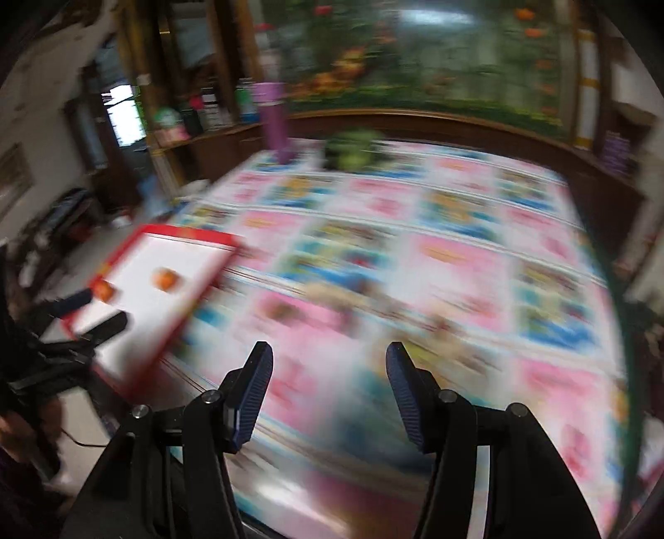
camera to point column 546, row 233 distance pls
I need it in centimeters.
About 29.2 centimeters.

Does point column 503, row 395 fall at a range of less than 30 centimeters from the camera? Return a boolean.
True

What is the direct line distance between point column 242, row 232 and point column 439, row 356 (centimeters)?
About 33.0 centimeters.

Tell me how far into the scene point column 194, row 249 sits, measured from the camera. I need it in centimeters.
About 35.9 centimeters.

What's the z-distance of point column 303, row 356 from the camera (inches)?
About 8.8 inches.

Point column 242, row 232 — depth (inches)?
About 15.2 inches.

